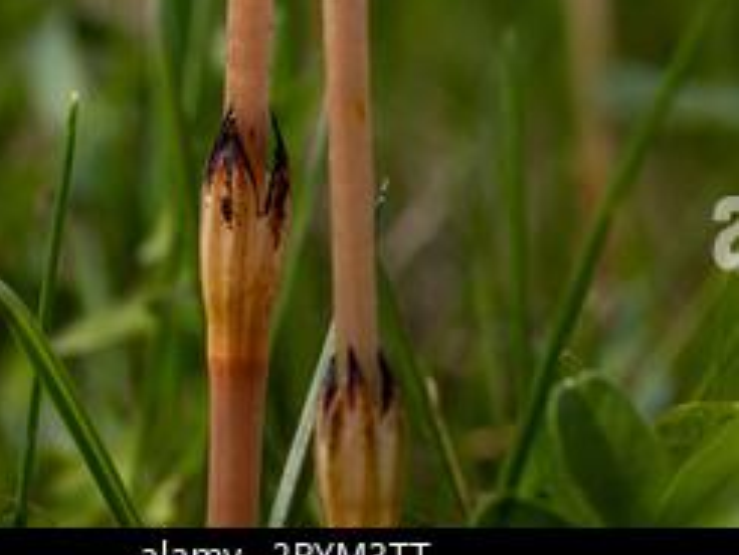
1. Need depth of the grass blade located at 46,312 from the camera. Report lengths in millimetres.
The camera is separated from the grass blade located at 46,312 by 265mm.
